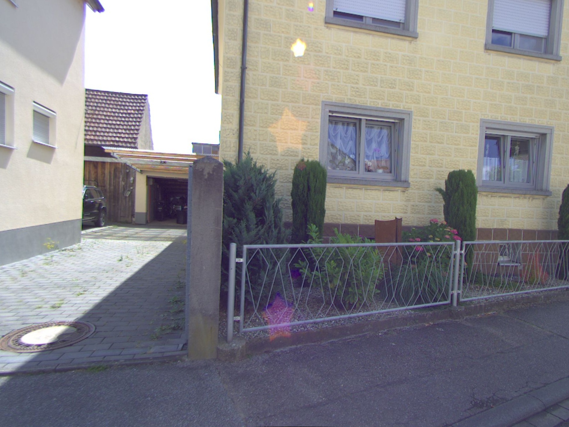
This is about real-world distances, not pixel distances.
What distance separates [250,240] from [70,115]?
27.4 feet

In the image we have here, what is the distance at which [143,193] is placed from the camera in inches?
774

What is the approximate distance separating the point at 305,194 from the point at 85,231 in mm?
10326

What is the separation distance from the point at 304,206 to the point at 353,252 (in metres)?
1.53

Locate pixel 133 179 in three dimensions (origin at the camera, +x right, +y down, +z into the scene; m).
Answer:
(-8.27, -1.79, 19.57)

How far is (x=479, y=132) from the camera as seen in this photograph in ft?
24.0

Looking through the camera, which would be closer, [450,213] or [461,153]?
[450,213]

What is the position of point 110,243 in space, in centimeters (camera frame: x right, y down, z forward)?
(-493, 82, 1016)

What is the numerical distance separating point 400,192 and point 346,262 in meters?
3.42

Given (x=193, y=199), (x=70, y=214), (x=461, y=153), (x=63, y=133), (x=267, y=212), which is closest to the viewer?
(x=193, y=199)

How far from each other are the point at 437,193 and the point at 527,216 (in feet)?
7.80

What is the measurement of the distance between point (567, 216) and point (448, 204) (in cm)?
286

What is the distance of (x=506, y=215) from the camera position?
7.58m

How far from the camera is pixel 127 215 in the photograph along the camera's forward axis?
19.6m

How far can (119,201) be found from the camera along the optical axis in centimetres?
1948

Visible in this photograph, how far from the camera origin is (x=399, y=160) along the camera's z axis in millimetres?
7022

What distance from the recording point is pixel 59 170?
9.08m

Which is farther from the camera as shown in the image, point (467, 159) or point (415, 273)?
point (467, 159)

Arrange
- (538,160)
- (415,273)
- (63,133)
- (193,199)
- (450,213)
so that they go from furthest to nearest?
(63,133) > (538,160) > (450,213) > (415,273) > (193,199)

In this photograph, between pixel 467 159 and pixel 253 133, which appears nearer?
pixel 253 133

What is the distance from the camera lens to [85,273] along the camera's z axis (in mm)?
6128

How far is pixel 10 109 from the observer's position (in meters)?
6.93

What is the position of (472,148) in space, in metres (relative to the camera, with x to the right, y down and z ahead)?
(4.01, -1.33, 7.31)
